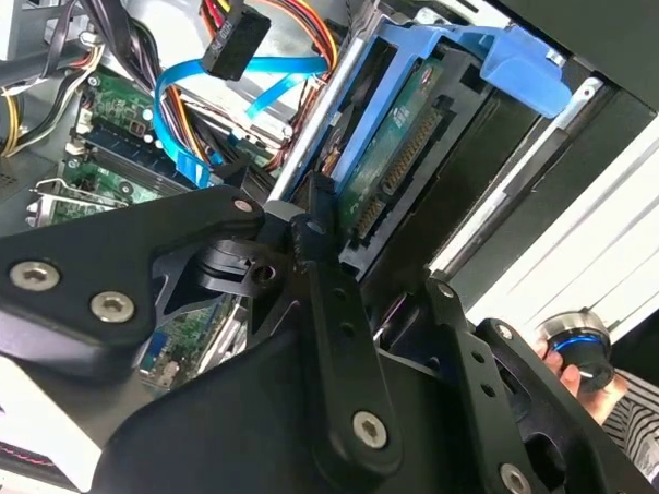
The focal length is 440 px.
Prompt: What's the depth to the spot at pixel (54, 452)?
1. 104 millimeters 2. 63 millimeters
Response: 2

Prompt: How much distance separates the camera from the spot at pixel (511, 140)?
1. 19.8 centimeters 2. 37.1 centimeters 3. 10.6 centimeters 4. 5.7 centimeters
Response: 3

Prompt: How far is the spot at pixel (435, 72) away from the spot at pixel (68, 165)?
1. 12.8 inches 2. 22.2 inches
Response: 1

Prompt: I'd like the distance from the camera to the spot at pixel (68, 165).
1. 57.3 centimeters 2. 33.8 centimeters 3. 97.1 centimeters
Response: 2

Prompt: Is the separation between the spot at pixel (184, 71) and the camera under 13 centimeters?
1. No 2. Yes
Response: 1

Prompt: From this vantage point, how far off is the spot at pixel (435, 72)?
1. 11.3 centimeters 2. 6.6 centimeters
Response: 1

